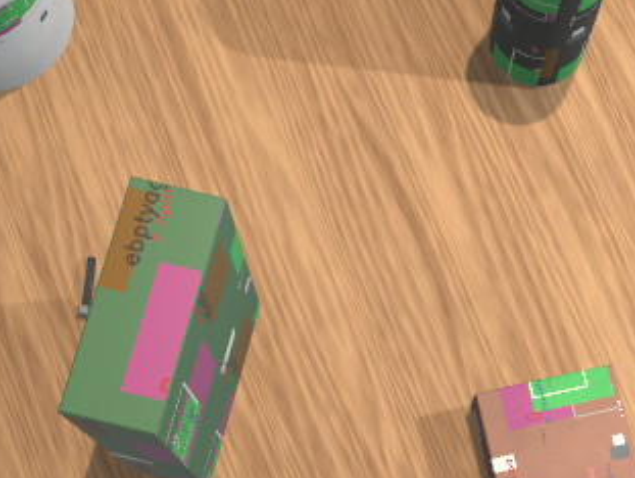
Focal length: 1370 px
Query: In this photo, does the surface at (111, 266) lie less than 11 inches from the point the shot was taken from? Yes or no?
Result: No.
Query: What's the distance to the surface at (511, 258) from the camera position? Use inches. A rough figure will do. Just the number.
Result: 28
Query: How far is the surface at (623, 7) from me, looking through this camera? Use inches. A rough figure will do. Just the number.
Result: 30
Query: distance camera the surface at (562, 60)
Use inches. A rough figure will do. Just the number.
Result: 28
Query: distance from camera to the surface at (86, 227)? Use inches. A rough figure will do. Just the number.
Result: 29
Query: Estimate how far from the lens the surface at (372, 133) is. Use inches. A rough figure will do. Just the number.
Result: 29
Query: Checking: how far is the surface at (262, 258) from my camera right now? Use inches. A rough figure will do. Just the number.
Result: 29
